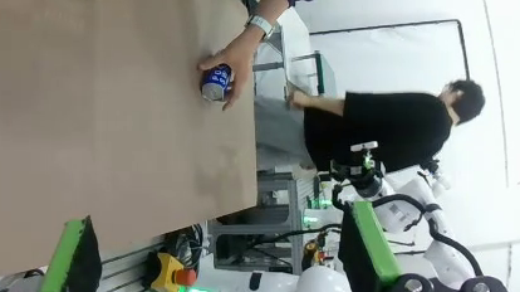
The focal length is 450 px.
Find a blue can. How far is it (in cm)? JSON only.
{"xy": [215, 83], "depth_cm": 96.4}
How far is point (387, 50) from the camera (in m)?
4.55
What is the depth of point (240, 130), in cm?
119.5
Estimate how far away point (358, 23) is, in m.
4.73
